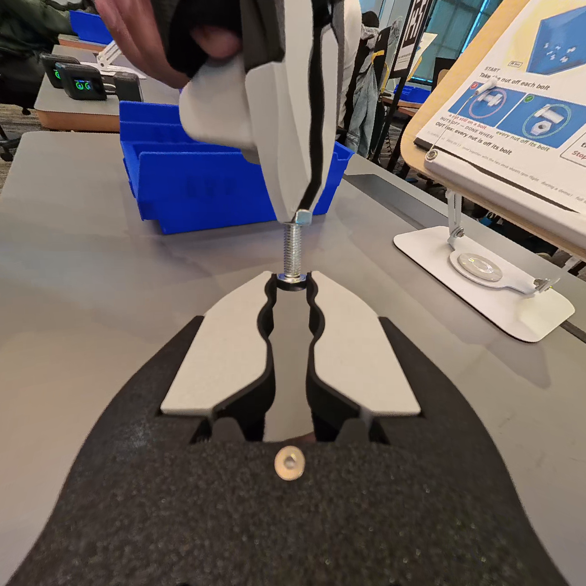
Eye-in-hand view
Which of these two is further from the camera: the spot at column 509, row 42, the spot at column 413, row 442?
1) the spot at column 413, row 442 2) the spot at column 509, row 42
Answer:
2
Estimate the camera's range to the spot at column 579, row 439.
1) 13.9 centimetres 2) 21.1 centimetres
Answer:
2
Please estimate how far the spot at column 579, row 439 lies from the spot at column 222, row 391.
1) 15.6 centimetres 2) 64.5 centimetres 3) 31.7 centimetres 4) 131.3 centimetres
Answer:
3
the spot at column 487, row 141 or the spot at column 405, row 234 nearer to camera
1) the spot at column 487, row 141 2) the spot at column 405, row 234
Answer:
1
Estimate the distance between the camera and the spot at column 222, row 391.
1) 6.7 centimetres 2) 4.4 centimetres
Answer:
1
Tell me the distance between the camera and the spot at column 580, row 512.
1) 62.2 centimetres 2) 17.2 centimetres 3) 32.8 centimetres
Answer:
2
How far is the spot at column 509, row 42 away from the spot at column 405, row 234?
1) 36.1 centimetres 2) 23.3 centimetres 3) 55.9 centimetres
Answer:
2
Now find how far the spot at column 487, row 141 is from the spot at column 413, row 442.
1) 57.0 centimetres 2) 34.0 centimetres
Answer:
2
